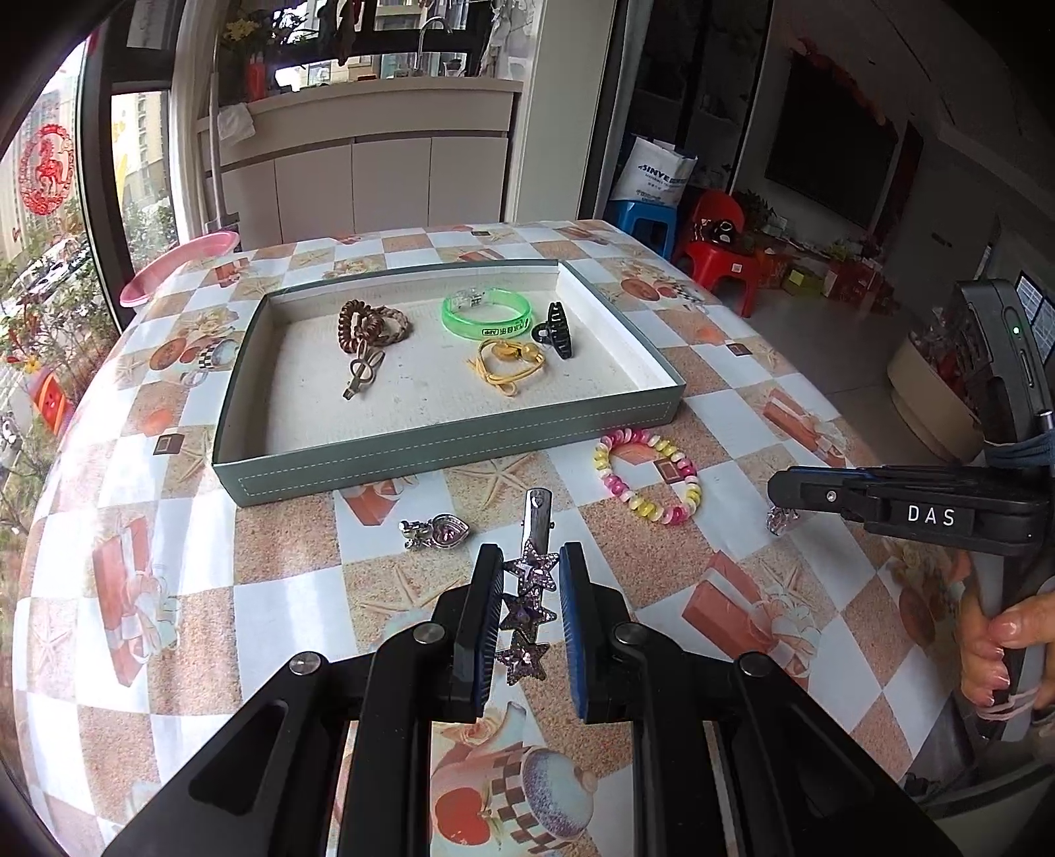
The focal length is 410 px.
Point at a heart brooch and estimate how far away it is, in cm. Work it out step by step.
Pixel: (438, 531)
Endpoints: (404, 538), (469, 527)
Span in pixels = sqrt((469 - 404)^2 + (538 - 527)^2) = 66 px
Real span ≈ 3.3 cm
Depth = focal length * real span / span in pixels = 410 * 3.3 / 66 = 20.5 cm
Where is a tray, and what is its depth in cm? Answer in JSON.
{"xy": [449, 442], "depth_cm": 21.2}
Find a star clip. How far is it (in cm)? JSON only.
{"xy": [531, 600], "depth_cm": 11.7}
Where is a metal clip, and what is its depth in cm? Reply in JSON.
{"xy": [362, 376], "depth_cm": 26.7}
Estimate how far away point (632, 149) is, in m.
1.295
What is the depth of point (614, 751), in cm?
13.4
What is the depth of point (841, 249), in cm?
254.4
